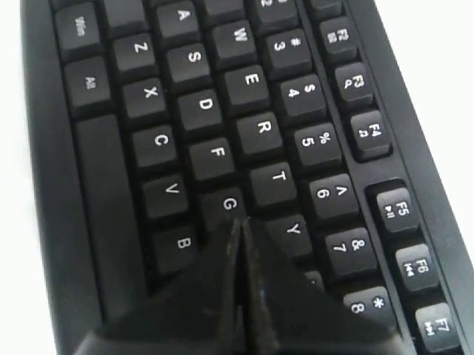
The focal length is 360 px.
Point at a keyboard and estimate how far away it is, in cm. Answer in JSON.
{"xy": [183, 116], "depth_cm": 13.3}
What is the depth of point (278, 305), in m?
0.066
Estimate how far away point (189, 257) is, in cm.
12.4
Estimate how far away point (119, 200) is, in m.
0.129
